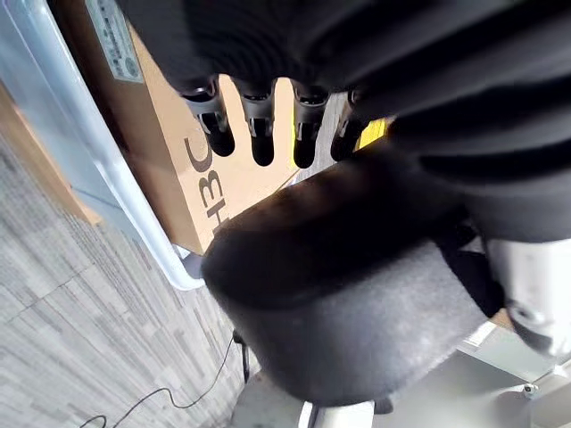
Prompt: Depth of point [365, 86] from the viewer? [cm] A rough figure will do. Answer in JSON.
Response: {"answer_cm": 6}

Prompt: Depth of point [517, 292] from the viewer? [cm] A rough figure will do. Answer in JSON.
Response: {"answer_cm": 9}

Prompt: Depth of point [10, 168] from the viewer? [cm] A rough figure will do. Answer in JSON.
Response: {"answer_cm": 60}

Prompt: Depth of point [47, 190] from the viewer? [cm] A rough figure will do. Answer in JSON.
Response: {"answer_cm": 68}

